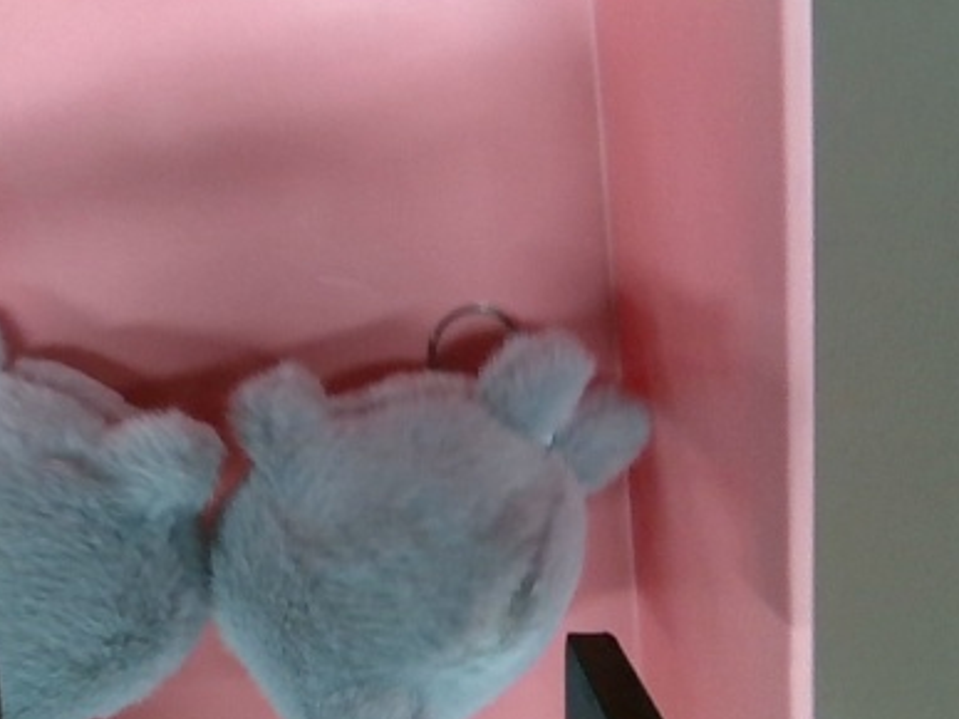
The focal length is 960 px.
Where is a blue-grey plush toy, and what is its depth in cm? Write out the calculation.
Pixel: (402, 534)
Edge pixels: (231, 500), (543, 645)
Apparent size = √((543 − 231)² + (645 − 500)²) = 344 px
Real size ≈ 7.7 cm
Distance = focal length × real size ÷ apparent size = 960 × 7.7 ÷ 344 = 21.5 cm
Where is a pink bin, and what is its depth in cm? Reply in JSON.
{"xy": [221, 40], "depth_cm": 23.2}
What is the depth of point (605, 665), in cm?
13.5
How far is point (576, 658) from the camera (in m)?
0.140
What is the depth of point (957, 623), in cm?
27.6
